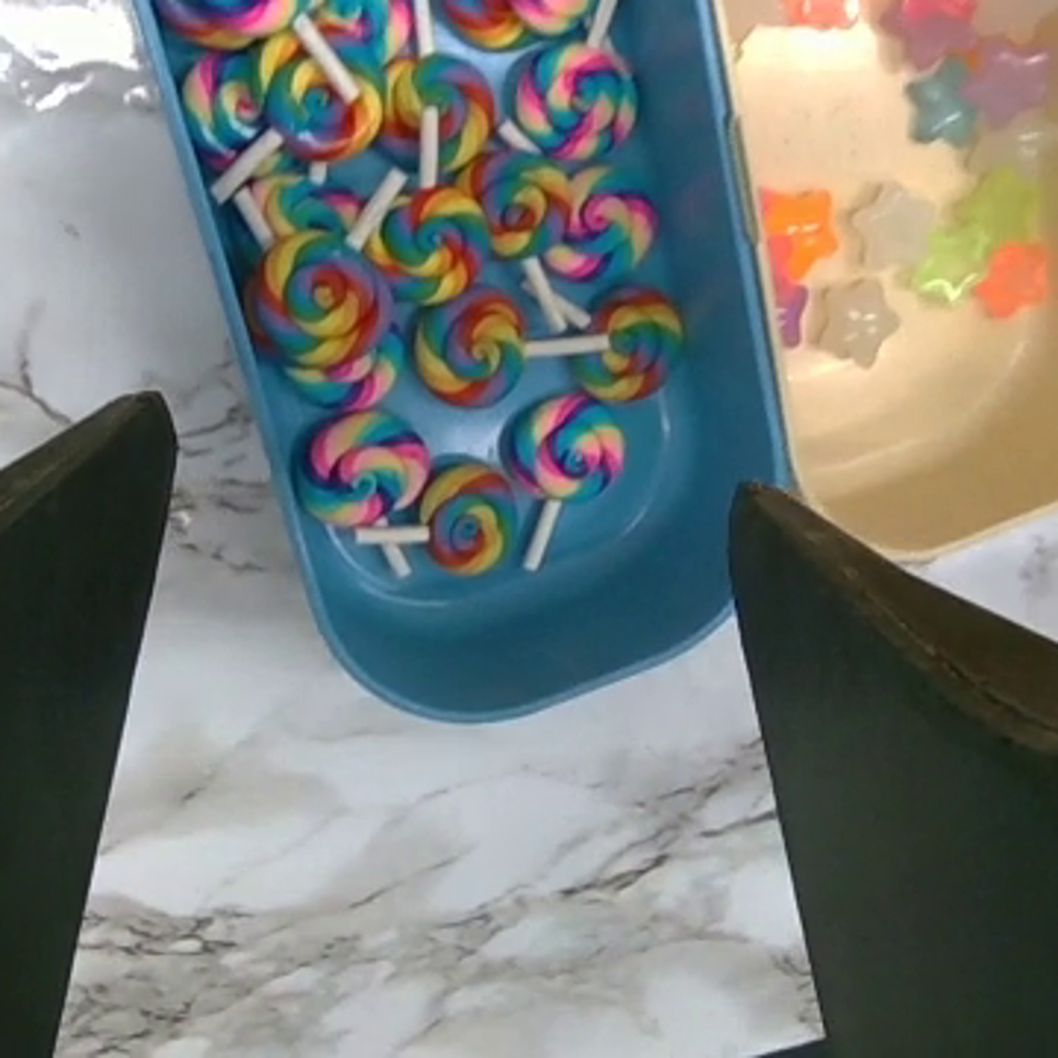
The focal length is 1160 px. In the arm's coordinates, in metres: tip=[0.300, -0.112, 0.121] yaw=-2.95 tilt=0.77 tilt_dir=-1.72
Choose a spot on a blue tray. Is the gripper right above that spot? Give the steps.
Blue tray: pixel (630, 589)
Where the gripper would land: (319, 386)
Error right in the image ≈ 0.069 m
Error up in the image ≈ -0.050 m
Image right, in the arm's axes = (cos(yaw), sin(yaw)) = (cos(-2.95), sin(-2.95)) = (-0.982, -0.190)
Image up, in the arm's axes = (-sin(yaw), cos(yaw)) = (0.190, -0.982)
Move = error right × image right + error up × image up = 0.069 × (-0.982, -0.190) + (-0.050) × (0.190, -0.982) = (-0.077, 0.036) m
Goal = tip + move = (0.300, -0.112) + (-0.077, 0.036) = (0.223, -0.076) m
Length of the move = √((-0.077)² + 0.036²) = 0.085 m
Lined up (within 0.02 m)? 0.085 ≥ 0.02, so no
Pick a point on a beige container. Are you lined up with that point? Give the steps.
Beige container: pixel (983, 424)
Where the gripper would land: (319, 386)
Error right in the image ≈ 0.170 m
Error up in the image ≈ -0.020 m
Image right, in the arm's axes = (cos(yaw), sin(yaw)) = (cos(-2.95), sin(-2.95)) = (-0.982, -0.190)
Image up, in the arm's axes = (-sin(yaw), cos(yaw)) = (0.190, -0.982)
Move = error right × image right + error up × image up = 0.170 × (-0.982, -0.190) + (-0.020) × (0.190, -0.982) = (-0.171, -0.013) m
Goal = tip + move = (0.300, -0.112) + (-0.171, -0.013) = (0.129, -0.125) m
Length of the move = √((-0.171)² + (-0.013)²) = 0.171 m
Lined up (within 0.02 m)? 0.171 ≥ 0.02, so no
